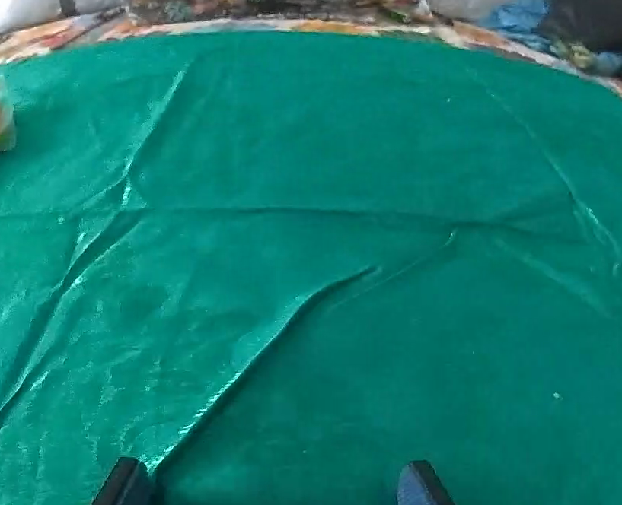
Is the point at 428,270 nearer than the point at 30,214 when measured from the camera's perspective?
Yes

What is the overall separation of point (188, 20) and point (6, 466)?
3.023 feet

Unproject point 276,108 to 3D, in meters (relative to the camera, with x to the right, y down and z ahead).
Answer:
(-0.021, -0.097, 0.304)

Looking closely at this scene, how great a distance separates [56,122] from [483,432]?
1.084ft

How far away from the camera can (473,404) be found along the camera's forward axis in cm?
13.8

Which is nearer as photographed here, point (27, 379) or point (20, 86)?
point (27, 379)

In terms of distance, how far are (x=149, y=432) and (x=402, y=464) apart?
0.243 ft

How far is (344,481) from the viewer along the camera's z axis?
0.116 meters

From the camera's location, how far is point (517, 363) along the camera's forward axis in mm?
151

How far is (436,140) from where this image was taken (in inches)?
11.06

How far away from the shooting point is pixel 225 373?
0.141 m

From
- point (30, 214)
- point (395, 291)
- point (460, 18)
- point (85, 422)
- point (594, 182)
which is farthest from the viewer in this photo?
point (460, 18)

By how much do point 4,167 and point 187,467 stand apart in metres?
0.243

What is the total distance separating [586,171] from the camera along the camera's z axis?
280mm

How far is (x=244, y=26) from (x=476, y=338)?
79.8cm

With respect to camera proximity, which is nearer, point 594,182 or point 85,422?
point 85,422

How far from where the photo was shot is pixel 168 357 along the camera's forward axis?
144mm

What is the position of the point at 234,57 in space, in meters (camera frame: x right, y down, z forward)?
(-0.065, -0.180, 0.399)

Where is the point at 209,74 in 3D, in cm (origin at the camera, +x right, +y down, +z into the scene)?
(-7.8, -14.8, 35.9)

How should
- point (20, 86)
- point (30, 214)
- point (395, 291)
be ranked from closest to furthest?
point (395, 291), point (30, 214), point (20, 86)

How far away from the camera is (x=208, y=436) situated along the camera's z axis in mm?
124

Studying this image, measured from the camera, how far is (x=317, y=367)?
0.145 m

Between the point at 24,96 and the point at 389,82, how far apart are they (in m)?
0.317
